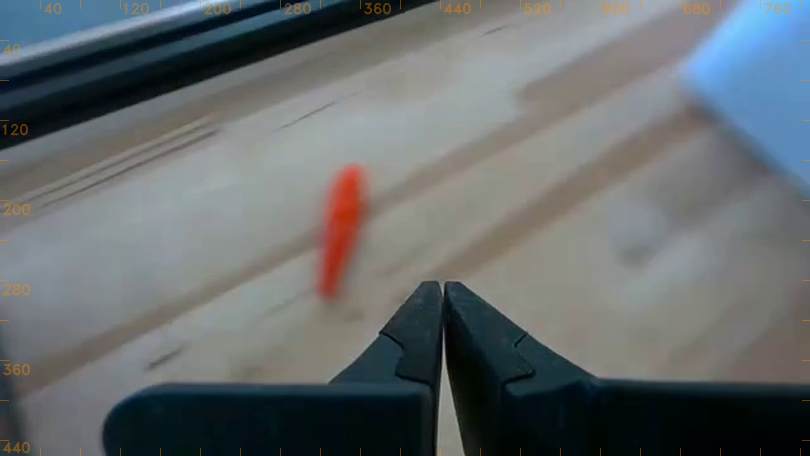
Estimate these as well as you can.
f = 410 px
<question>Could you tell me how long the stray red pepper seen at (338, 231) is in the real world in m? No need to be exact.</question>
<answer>approximately 0.06 metres</answer>
